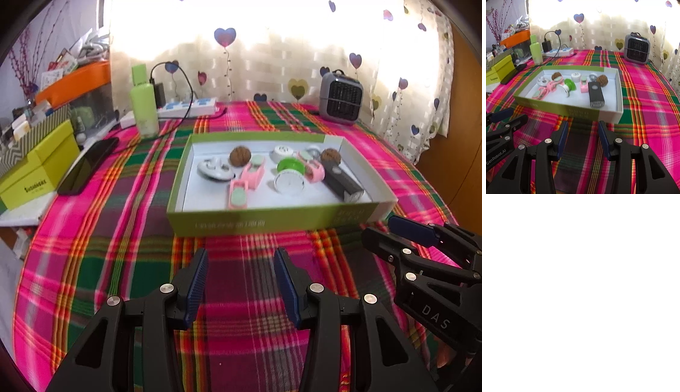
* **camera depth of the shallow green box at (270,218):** 152mm
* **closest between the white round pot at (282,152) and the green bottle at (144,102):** The white round pot
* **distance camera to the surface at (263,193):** 207mm
